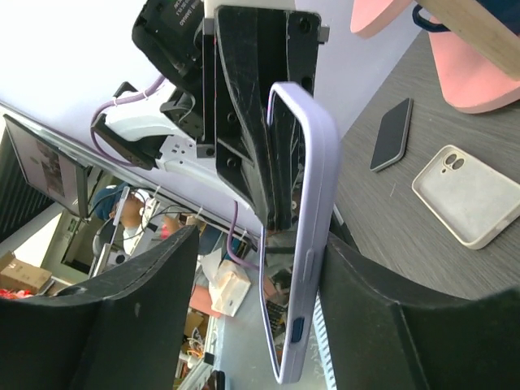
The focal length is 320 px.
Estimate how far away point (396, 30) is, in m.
0.728
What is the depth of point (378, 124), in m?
0.638
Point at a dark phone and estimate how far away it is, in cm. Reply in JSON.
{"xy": [391, 144], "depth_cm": 54.1}
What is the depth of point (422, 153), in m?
0.465
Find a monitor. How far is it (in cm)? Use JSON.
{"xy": [51, 171], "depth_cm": 78.1}
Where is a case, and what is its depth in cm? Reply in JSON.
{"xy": [472, 198], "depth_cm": 34.5}
